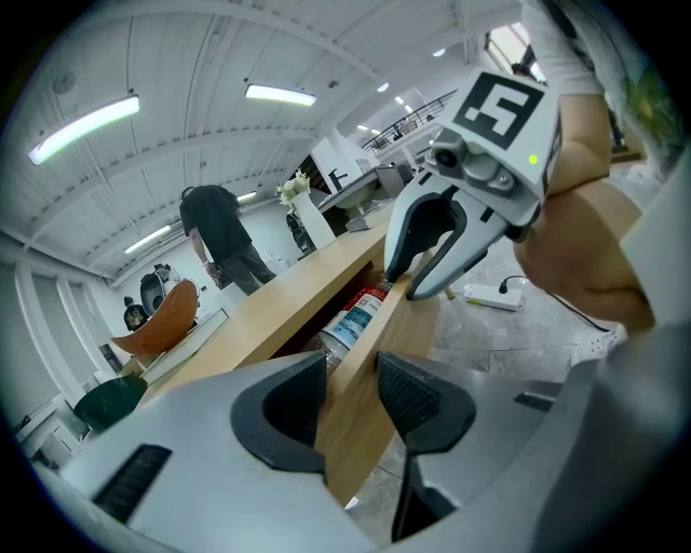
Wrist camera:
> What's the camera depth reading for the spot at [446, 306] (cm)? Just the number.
66.2
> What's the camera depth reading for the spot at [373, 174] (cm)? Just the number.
107.2
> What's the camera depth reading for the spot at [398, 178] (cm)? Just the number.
132.3
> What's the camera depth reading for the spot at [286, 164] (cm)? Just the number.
407.1
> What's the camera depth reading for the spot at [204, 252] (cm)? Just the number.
105.0
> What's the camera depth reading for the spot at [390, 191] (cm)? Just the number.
116.4
